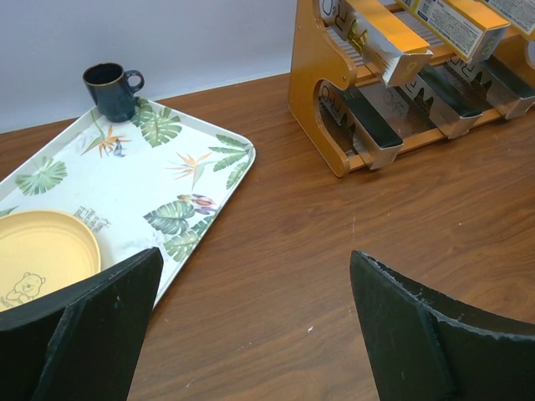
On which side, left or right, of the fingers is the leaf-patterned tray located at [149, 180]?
Left
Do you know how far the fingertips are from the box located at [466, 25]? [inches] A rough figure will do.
~18 in
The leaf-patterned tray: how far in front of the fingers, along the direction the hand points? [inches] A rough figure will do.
~11 in
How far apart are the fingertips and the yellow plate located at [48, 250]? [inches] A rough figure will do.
~15 in
